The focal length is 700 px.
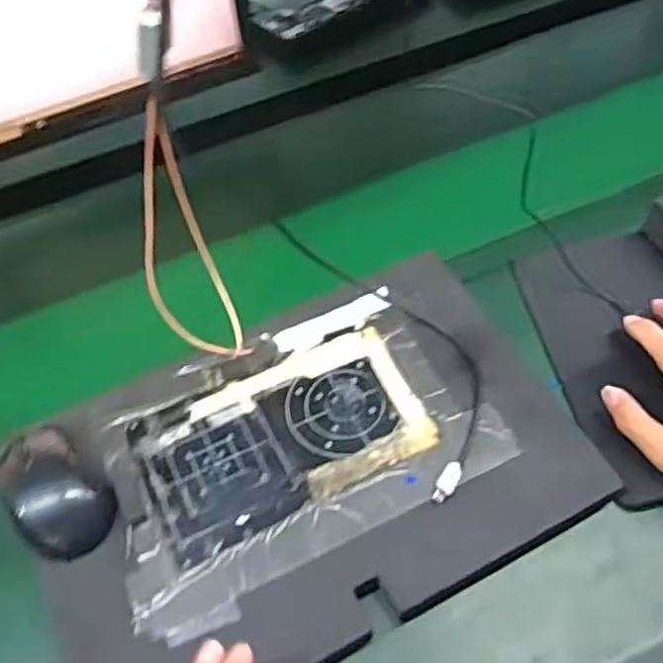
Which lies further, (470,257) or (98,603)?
(470,257)

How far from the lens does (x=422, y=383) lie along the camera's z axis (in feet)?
1.786

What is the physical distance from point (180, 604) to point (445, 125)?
28.14 inches

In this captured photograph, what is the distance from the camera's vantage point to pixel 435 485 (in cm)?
48.6

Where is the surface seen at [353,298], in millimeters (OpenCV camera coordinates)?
(19, -28, 588)

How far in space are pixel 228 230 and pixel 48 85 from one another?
267mm

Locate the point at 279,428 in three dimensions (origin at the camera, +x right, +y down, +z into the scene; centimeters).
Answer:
(-3.9, 7.4, 53.2)

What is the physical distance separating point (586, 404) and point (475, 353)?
9.5cm

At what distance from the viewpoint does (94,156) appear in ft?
2.596

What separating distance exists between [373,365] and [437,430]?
76mm

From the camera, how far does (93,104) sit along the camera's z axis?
0.748m

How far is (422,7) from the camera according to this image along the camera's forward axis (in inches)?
38.02

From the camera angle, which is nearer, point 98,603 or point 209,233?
point 98,603

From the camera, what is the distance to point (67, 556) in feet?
1.553

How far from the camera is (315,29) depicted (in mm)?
901

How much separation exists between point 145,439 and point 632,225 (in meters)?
0.488

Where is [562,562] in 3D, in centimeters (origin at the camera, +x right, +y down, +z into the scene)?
(16.3, 16.3, 48.5)

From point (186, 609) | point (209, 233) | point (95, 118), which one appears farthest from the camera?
point (209, 233)

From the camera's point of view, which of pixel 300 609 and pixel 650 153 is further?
pixel 650 153

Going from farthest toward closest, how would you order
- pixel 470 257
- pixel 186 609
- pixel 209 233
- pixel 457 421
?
1. pixel 209 233
2. pixel 470 257
3. pixel 457 421
4. pixel 186 609

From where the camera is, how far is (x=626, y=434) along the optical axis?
1.656ft

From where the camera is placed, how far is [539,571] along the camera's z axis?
1.584 ft

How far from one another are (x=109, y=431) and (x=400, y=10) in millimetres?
709
